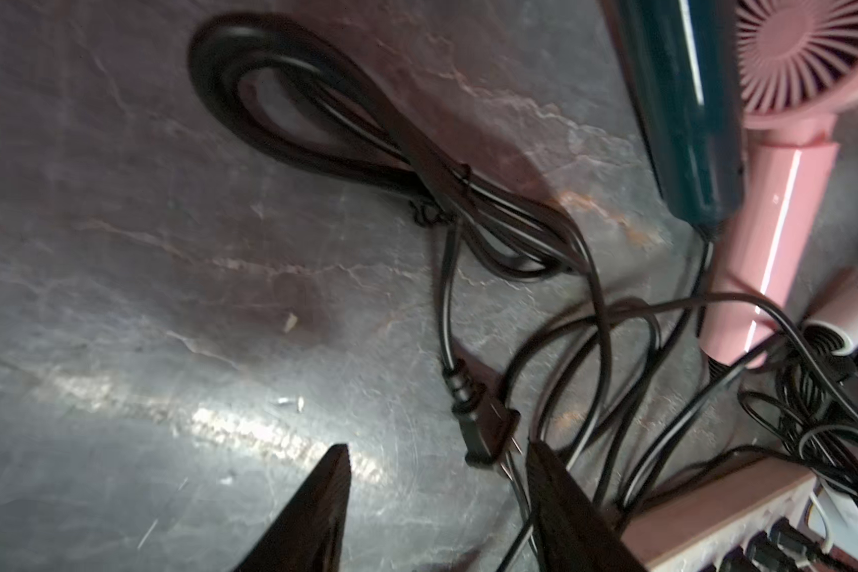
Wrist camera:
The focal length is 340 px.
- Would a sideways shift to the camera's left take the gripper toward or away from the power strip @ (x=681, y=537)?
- away from
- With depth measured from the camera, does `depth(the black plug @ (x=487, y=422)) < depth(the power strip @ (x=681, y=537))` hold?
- yes
